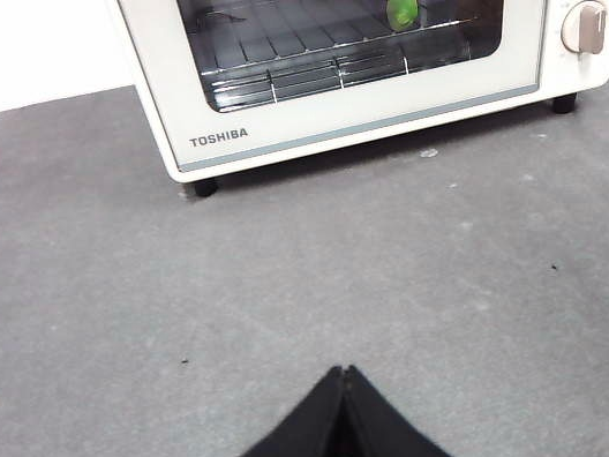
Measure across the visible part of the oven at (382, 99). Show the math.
Physical size ~ 34.8 cm
Edge pixels: (141, 99), (574, 99)
Size in pixels = 574 - 141 = 433 px
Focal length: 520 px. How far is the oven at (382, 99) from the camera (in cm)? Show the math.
Depth = focal length * physical size / size in pixels = 520 * 34.8 / 433 = 41.8 cm
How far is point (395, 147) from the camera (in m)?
0.454
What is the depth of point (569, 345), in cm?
26.3
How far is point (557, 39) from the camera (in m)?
0.397
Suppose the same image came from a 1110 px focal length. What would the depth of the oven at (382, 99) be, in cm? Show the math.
Depth = focal length * physical size / size in pixels = 1110 * 34.8 / 433 = 89.2 cm
